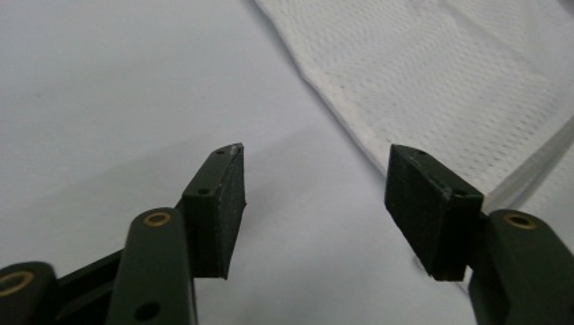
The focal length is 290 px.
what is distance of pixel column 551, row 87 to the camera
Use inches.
9.3 inches
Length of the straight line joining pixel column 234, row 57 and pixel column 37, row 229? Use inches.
4.8 inches
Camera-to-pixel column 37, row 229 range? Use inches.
4.5 inches
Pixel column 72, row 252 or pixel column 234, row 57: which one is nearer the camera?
pixel column 72, row 252
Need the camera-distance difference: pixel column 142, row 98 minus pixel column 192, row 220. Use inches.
2.8 inches
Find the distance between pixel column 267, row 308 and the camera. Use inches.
4.9 inches
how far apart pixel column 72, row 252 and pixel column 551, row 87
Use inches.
13.3 inches
